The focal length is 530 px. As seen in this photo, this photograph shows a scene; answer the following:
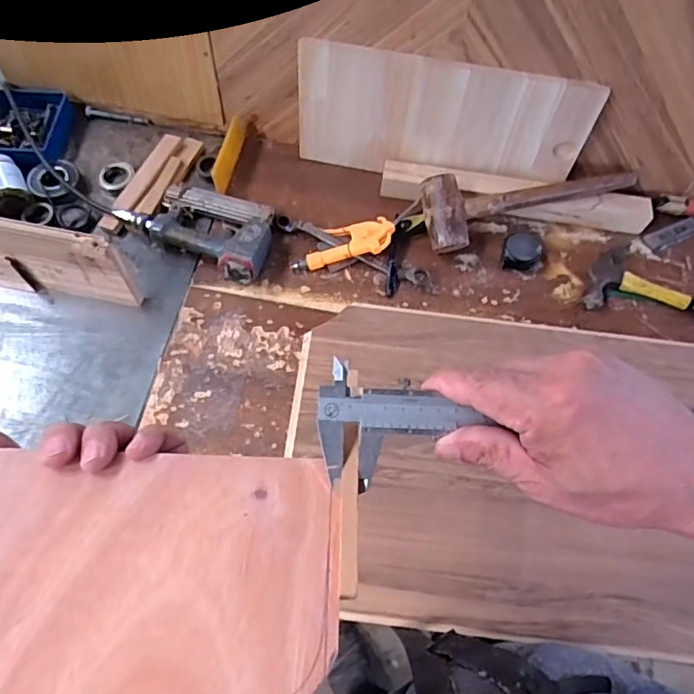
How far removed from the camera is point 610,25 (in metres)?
0.64

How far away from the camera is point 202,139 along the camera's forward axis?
87.5 centimetres

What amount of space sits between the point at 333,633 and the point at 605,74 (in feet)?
2.43

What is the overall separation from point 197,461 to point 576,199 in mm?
721

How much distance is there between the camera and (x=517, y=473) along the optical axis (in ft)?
0.92

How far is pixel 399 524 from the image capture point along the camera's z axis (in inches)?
25.51

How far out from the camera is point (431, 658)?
0.46 metres

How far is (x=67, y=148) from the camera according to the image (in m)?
0.87

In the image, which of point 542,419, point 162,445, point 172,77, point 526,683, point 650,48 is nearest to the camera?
point 542,419

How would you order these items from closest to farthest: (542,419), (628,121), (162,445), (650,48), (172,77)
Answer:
(542,419) → (162,445) → (650,48) → (628,121) → (172,77)

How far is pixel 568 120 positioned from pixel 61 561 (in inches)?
30.48

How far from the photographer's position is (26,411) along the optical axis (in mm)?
691

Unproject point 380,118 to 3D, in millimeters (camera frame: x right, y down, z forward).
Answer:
(50, -340, 794)

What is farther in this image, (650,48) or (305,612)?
(650,48)

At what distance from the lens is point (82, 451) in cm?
30.3

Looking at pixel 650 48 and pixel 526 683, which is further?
pixel 650 48

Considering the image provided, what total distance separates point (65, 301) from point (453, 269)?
56.6 centimetres

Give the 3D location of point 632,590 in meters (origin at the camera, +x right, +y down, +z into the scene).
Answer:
(0.329, 0.280, 0.615)

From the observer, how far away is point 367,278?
2.605ft

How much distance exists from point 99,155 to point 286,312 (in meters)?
0.42

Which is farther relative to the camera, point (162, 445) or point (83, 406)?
point (83, 406)

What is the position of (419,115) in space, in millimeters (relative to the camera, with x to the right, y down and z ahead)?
(105, -336, 776)

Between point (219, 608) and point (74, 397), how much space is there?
529mm
